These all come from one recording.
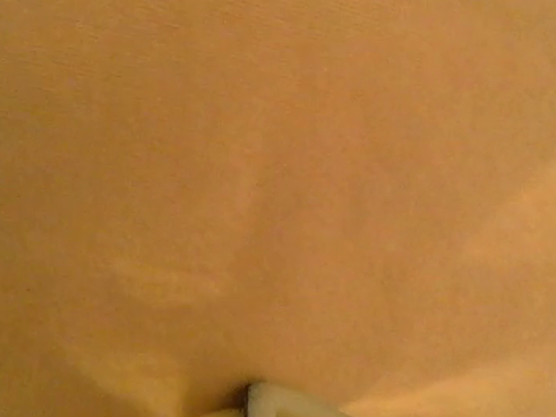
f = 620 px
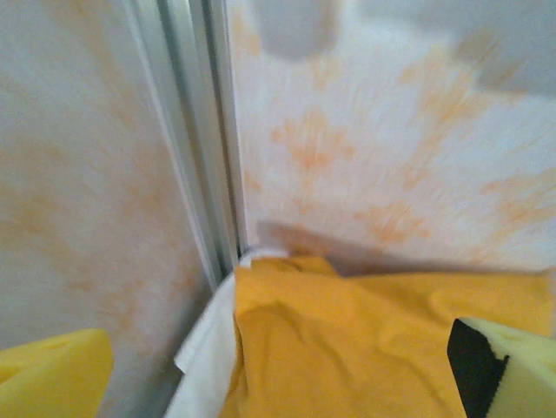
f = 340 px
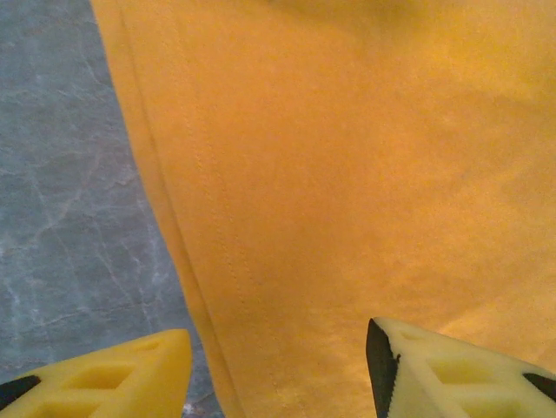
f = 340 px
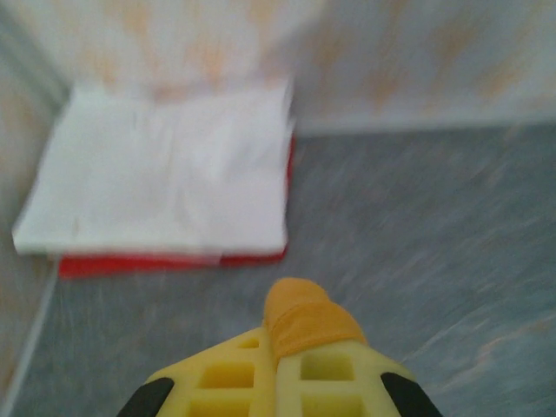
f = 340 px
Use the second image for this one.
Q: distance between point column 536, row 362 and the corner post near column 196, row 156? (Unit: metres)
Around 0.220 m, point to point.

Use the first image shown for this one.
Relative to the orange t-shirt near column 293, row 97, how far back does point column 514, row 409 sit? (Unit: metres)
Around 0.027 m, I think.

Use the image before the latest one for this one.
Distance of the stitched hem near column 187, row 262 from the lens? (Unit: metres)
Looks like 0.143 m.

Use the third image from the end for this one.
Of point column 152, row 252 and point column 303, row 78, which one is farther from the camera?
The farther one is point column 152, row 252.

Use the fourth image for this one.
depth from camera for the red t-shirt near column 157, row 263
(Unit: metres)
Looks like 0.377 m.

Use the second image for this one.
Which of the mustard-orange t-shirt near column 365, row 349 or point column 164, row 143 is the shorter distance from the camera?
Point column 164, row 143 is the nearer one.

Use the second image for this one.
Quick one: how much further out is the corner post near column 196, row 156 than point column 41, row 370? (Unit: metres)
0.181 m farther.

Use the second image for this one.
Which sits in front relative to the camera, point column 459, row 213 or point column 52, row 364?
Point column 52, row 364 is closest.

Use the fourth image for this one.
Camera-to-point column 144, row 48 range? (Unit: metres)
The depth is 0.407 m.

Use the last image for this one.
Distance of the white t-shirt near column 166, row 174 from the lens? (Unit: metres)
It's roughly 0.373 m from the lens.

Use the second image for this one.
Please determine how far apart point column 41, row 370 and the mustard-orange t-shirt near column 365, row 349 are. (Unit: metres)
Roughly 0.240 m.

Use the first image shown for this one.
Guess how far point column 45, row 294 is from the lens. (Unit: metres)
Depth: 0.080 m.

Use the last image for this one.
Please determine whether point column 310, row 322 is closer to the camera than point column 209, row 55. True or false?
true

